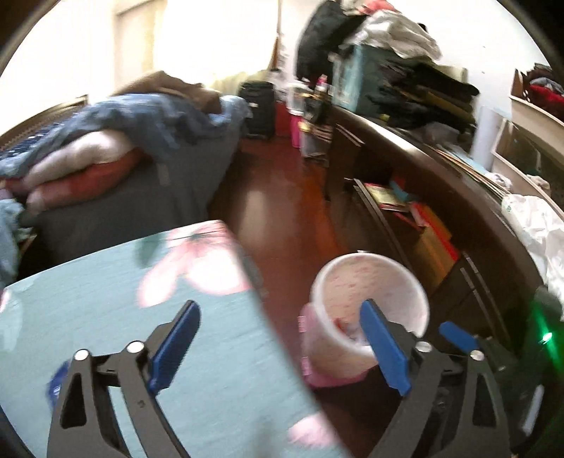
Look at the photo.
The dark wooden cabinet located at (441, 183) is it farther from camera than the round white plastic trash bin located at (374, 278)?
No
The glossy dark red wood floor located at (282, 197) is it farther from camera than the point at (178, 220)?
Yes
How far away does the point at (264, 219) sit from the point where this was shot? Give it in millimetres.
1236 millimetres
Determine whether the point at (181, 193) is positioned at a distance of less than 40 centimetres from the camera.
No
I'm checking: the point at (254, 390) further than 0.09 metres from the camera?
Yes
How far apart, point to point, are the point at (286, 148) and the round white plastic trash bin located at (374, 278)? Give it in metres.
2.122 metres
